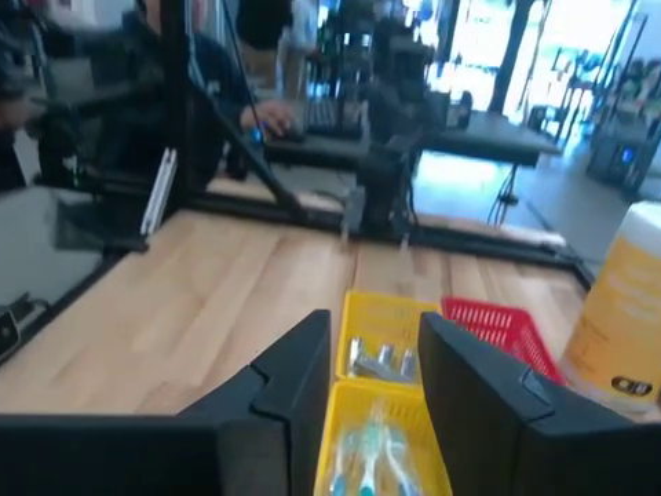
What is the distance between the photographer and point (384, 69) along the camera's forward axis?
0.595 m

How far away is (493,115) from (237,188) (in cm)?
91.1

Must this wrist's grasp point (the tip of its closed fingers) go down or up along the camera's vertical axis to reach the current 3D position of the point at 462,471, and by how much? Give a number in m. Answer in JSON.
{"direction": "down", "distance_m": 0.021}

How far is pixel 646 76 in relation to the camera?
13.312 ft

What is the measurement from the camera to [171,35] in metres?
0.701

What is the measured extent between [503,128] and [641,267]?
2.825 feet

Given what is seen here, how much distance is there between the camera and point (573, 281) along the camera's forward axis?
75.7 cm

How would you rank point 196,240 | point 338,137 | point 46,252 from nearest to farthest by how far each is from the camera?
point 46,252 < point 196,240 < point 338,137

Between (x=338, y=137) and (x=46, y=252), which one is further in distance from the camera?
(x=338, y=137)

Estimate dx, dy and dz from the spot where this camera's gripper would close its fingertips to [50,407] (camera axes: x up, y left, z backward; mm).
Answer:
(-126, 269, -302)

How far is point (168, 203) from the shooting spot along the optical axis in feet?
2.623

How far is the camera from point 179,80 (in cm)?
73.3

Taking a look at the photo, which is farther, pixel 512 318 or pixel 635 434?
pixel 512 318

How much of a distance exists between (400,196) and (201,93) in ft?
1.225

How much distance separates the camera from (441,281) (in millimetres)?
701

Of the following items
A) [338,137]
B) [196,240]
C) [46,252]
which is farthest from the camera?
[338,137]

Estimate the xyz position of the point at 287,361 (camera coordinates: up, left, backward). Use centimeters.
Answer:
(-1.9, 0.7, -7.6)

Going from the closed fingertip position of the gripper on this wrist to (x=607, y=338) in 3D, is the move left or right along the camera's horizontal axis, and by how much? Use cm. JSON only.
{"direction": "right", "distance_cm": 28.9}

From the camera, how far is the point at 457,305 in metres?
0.556

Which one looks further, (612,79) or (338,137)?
(612,79)

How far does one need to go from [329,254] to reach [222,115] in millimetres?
298

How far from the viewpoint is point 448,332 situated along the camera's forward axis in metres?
0.091

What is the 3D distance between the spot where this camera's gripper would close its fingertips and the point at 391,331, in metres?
0.451

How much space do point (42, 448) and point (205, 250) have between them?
0.689 metres

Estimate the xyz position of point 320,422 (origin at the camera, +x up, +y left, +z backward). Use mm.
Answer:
(-34, 2, -88)

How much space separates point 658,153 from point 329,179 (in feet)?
14.214

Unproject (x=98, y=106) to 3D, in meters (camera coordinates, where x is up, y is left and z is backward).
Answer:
(0.260, 0.426, -0.832)
